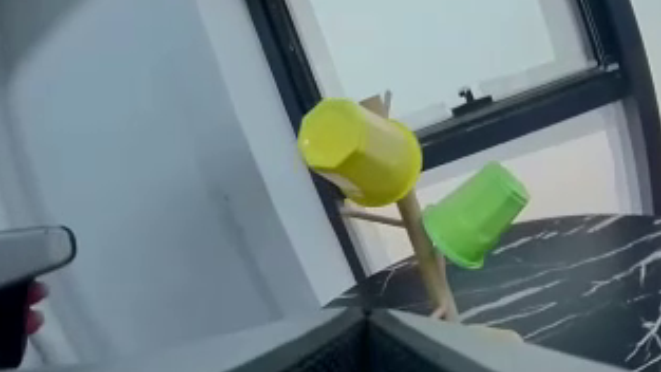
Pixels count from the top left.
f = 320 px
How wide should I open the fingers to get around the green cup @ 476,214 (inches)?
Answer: 2.3
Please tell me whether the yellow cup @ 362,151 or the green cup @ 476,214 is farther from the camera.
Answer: green cup
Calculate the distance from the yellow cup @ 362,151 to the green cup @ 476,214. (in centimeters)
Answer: 12.4
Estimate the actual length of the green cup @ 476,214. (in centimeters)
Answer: 9.0
